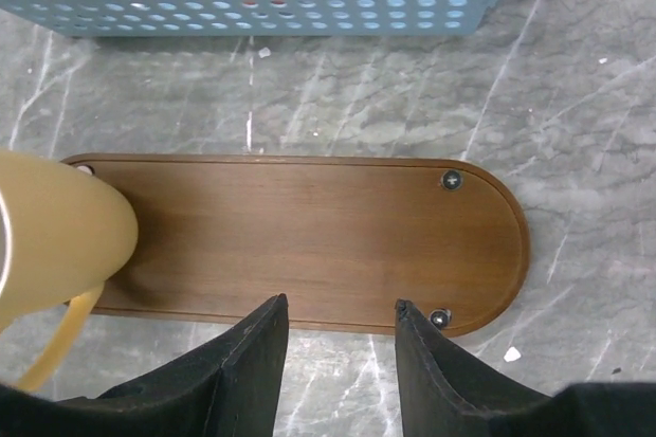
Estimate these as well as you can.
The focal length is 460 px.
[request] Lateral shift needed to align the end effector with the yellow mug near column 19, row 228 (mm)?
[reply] Left: 130 millimetres
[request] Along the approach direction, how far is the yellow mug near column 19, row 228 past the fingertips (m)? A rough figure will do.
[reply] 0.04 metres
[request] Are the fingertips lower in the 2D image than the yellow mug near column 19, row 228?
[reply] Yes
